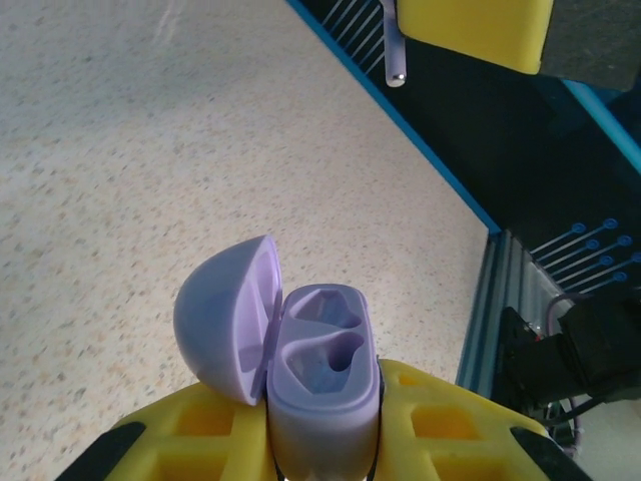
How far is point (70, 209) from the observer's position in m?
0.232

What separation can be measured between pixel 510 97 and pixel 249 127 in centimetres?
43.3

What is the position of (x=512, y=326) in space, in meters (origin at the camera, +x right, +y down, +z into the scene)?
(0.242, 0.109, 0.489)

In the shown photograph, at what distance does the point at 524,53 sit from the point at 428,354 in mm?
319

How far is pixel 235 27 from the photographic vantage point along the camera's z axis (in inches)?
18.32

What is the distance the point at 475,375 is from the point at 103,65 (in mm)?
446

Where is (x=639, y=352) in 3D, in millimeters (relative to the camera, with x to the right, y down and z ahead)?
(271, 95, 328)

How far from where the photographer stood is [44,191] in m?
0.228

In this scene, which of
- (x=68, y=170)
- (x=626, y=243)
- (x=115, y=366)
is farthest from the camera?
(x=626, y=243)

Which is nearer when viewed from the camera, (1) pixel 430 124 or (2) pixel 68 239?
(2) pixel 68 239

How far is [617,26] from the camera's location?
0.094 meters

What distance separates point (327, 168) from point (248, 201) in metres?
0.129

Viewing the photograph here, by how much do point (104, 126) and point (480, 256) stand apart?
1.599 ft

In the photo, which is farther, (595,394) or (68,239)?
(595,394)

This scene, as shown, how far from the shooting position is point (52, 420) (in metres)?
0.178

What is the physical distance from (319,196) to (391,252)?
0.324 ft

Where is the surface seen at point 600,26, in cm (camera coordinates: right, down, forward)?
(6.8, -5.2, 9.4)

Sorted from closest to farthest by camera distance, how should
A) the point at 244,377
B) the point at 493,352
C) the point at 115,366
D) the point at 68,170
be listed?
the point at 244,377 < the point at 115,366 < the point at 68,170 < the point at 493,352

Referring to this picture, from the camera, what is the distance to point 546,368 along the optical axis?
39.8 cm

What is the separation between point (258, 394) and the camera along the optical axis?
6.7cm

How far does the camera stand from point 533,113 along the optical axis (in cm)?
59.0

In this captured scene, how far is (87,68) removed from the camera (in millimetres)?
295
